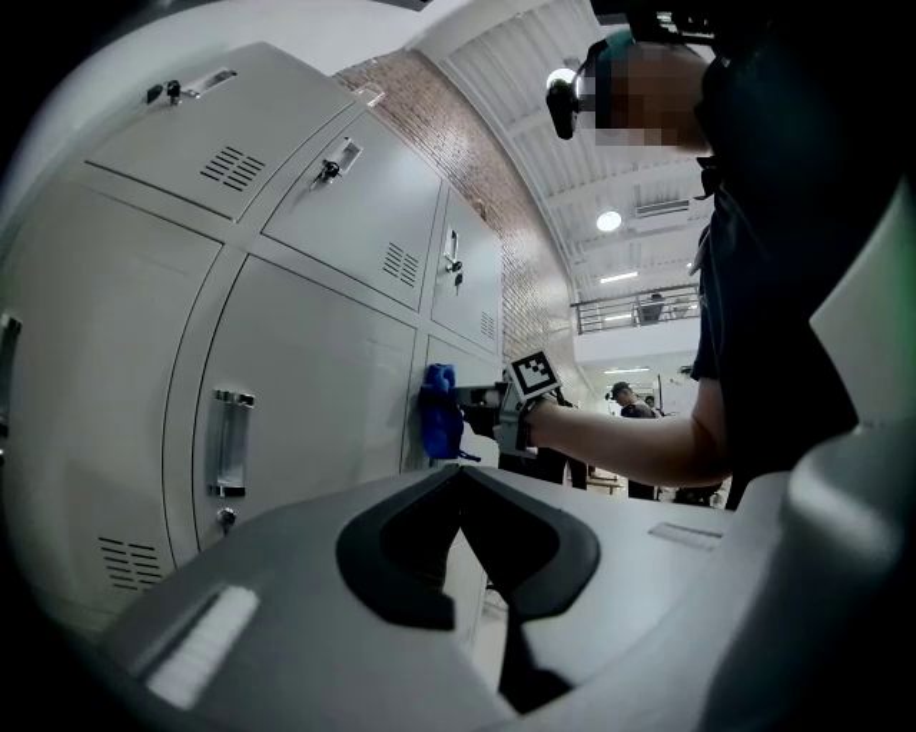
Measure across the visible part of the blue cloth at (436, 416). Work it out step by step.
Actual span ≈ 6.9 cm
Opposite edges: (421, 421), (461, 410)
Apparent span = √((461 − 421)² + (421 − 410)²) = 41 px
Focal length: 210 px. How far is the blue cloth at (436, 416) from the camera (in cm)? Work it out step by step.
Distance from the camera = focal length × actual span ÷ apparent span = 210 × 6.9 ÷ 41 = 35.3 cm
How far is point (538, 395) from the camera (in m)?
0.295
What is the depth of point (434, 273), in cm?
41.2
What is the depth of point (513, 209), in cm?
254.1
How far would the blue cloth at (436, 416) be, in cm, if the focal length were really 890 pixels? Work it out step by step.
Distance from the camera = focal length × actual span ÷ apparent span = 890 × 6.9 ÷ 41 = 149.8 cm
